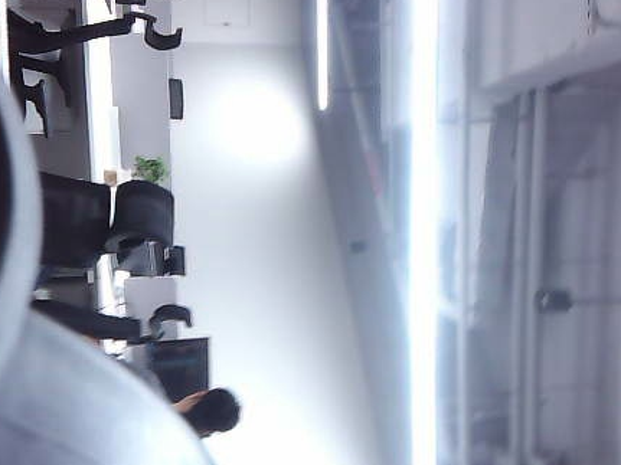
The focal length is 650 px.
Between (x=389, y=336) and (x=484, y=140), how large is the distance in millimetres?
1348

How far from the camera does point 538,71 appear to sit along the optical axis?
9.914ft

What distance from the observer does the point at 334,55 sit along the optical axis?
493.5 cm

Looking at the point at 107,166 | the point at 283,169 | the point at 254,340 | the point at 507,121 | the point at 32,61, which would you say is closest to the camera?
the point at 32,61

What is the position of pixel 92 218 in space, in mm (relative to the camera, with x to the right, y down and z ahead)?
(-484, -32, 1447)

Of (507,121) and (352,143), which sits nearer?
(507,121)

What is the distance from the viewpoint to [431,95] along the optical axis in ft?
11.99

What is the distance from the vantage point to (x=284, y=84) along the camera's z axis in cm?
476.3

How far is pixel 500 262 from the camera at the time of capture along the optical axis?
357.6 centimetres

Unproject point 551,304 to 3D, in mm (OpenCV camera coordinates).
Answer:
(827, 249, 2283)

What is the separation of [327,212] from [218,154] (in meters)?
0.83

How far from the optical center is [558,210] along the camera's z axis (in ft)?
10.90

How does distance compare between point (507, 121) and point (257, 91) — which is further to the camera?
point (257, 91)

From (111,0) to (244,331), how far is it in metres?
1.99

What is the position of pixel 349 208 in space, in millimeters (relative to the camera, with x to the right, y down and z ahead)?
(263, -165, 4452)

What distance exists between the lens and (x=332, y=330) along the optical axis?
4.08 m

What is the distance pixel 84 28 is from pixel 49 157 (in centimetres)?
56.8

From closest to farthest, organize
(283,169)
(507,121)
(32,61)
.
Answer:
(32,61), (507,121), (283,169)

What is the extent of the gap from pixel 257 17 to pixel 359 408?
292.3 cm

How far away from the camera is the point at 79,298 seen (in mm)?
2987

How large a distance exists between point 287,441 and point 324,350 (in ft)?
1.95

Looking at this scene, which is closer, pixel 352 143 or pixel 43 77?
pixel 43 77

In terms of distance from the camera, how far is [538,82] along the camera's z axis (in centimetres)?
318.9
